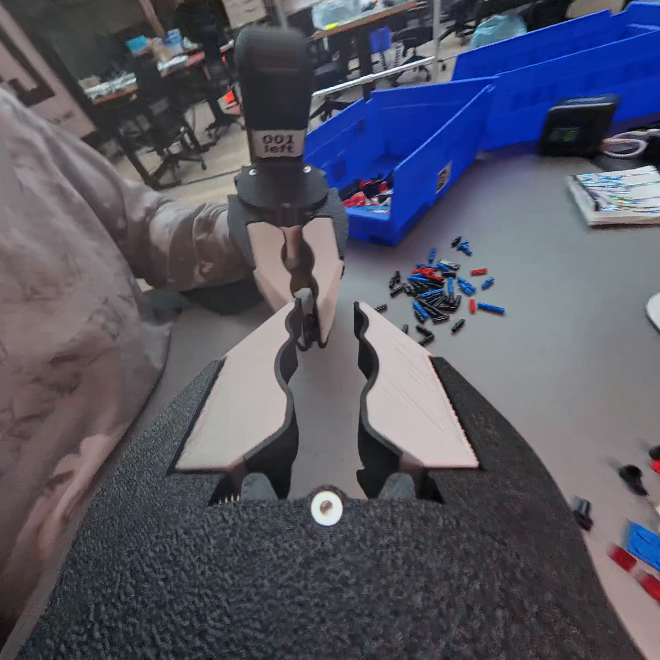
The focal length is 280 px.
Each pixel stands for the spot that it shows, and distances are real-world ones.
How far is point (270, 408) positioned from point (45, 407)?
0.864 ft

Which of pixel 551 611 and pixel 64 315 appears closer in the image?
pixel 551 611

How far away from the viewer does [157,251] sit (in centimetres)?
36.5

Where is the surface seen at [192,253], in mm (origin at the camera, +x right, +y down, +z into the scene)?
(-177, -98, 357)

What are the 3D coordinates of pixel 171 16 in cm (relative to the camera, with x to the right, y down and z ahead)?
(-236.2, -468.0, 413.1)

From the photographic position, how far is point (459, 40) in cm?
402.3

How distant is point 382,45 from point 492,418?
4.506m

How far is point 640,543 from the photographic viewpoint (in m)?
0.149

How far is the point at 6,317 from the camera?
22.0 centimetres

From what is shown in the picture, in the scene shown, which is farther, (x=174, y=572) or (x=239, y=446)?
(x=239, y=446)

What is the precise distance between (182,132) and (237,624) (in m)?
3.962

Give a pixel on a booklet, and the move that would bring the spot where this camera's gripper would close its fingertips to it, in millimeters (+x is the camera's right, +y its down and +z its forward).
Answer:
[614, 194], offset (323, -139, 162)

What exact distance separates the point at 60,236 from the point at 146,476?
34.1cm

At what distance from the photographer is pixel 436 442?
0.068 meters

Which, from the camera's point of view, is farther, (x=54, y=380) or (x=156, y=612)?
(x=54, y=380)

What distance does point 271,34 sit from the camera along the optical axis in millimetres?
149

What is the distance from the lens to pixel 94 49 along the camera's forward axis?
384.7 cm

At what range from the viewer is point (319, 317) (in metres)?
0.183
